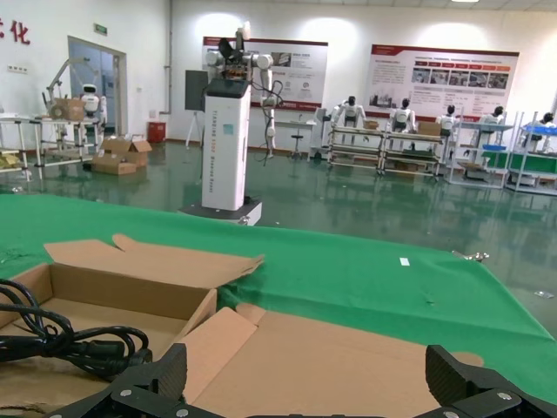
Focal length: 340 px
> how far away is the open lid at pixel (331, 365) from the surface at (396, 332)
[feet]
0.4 ft
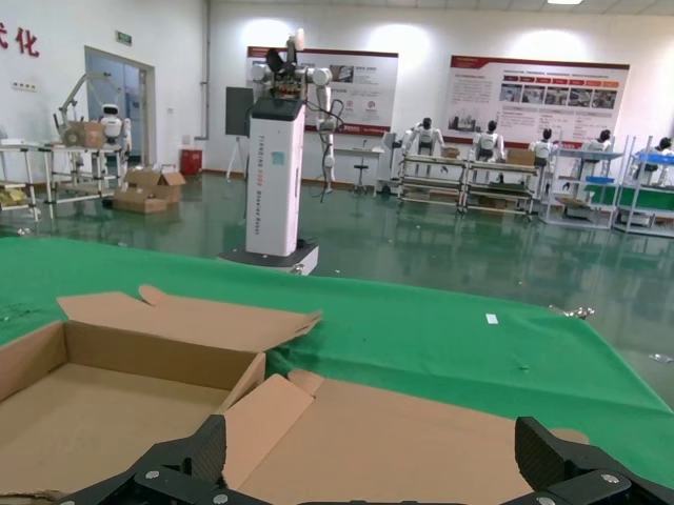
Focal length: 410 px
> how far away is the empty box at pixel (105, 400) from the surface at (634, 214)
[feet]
21.3 ft
